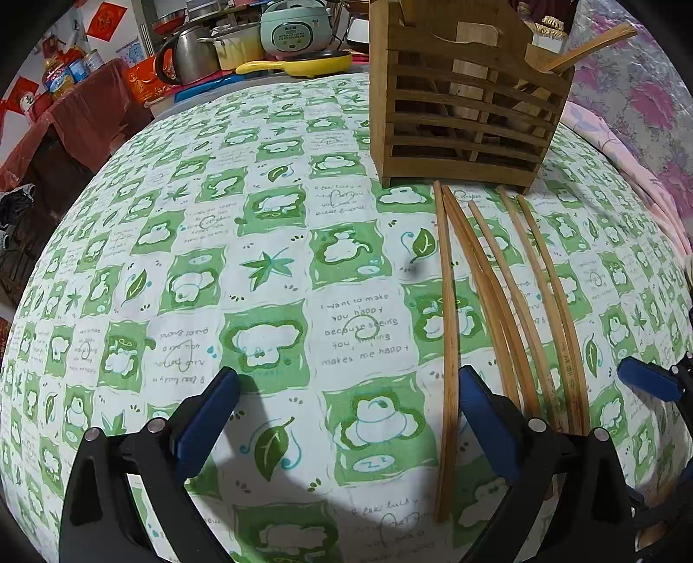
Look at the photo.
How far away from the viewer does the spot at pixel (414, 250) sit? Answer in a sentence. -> The camera is separated from the spot at pixel (414, 250) by 5.8 inches.
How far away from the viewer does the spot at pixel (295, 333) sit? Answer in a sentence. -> The camera is separated from the spot at pixel (295, 333) by 4.8 inches.
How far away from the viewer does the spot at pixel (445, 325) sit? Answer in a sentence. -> The camera is separated from the spot at pixel (445, 325) by 4.9 inches.
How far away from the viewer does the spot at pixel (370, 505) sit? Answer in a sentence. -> The camera is separated from the spot at pixel (370, 505) by 3.2 inches.
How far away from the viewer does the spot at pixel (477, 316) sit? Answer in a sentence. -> The camera is separated from the spot at pixel (477, 316) by 5.0 inches.
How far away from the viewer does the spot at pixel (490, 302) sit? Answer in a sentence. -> The camera is separated from the spot at pixel (490, 302) by 5.1 inches.
